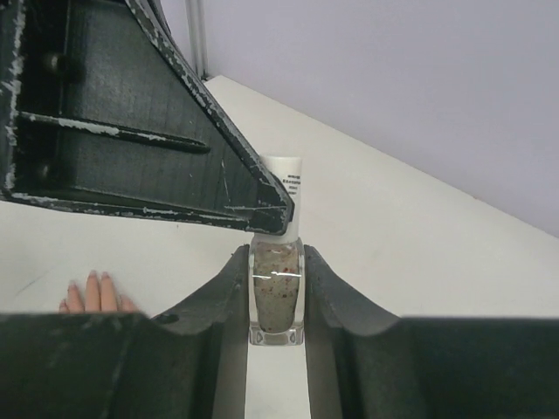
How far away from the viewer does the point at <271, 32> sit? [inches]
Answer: approximately 29.6 in
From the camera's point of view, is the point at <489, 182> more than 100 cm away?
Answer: no
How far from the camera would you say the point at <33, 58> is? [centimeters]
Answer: approximately 8.7 cm
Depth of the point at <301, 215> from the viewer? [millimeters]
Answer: approximately 626 mm
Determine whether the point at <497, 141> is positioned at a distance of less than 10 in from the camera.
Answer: no
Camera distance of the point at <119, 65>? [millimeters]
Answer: approximately 99 mm
